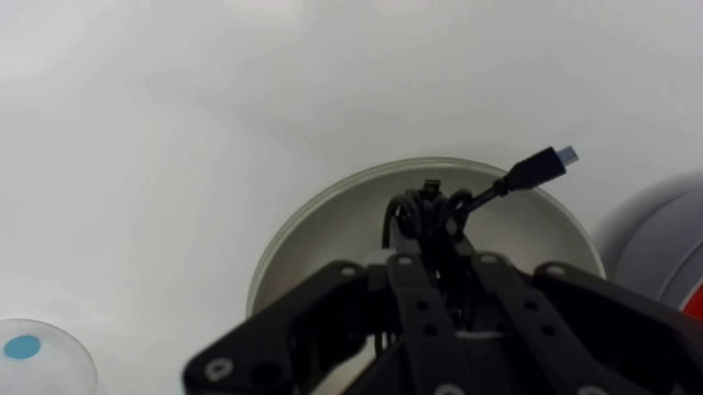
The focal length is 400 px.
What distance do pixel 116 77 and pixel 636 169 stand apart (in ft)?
1.128

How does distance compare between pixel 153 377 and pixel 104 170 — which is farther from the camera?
pixel 153 377

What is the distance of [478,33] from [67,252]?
30.6cm

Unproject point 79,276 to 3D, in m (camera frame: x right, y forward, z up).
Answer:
(-0.192, 0.282, -0.054)

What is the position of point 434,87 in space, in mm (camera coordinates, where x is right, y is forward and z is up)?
(51, 254, 71)

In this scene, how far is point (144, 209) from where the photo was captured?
0.270 metres

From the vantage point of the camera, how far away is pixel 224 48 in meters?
0.240

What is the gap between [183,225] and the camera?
10.82 inches

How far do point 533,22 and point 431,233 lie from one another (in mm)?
169

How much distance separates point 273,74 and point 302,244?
106 mm

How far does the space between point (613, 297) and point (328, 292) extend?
2.98 inches

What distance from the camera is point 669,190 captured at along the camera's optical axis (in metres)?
0.287

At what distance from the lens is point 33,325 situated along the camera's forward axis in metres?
0.288

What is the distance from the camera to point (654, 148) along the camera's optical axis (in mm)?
275

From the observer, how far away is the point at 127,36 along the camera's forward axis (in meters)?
0.235

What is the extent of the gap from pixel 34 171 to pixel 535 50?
0.325 metres

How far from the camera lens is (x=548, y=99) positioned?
260 mm

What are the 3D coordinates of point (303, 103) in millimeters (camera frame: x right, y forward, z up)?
(-32, 253, 60)

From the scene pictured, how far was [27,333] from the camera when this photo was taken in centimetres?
28.2

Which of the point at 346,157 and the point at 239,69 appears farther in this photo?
the point at 346,157

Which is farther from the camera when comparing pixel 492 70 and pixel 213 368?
pixel 492 70

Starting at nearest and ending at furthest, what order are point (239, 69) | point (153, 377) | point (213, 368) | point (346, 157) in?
1. point (213, 368)
2. point (239, 69)
3. point (346, 157)
4. point (153, 377)

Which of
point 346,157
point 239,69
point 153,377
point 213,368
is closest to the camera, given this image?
point 213,368
